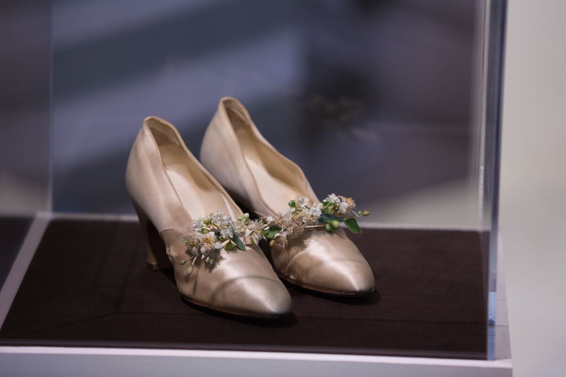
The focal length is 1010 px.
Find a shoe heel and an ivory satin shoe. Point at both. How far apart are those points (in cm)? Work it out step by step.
Shoe heel: at (152, 242), depth ~ 97.8 cm
Ivory satin shoe: at (198, 229), depth ~ 87.6 cm
Difference across the image ~ 5.6 cm
Depth difference = 97.8 - 87.6 = 10.2 cm
Straight-line distance = sqrt(difference across the image**2 + depth difference**2) = sqrt(5.6**2 + 10.2**2) = 11.6 cm
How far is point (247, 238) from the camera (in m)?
0.89
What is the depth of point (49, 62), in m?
1.00
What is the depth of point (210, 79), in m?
1.04
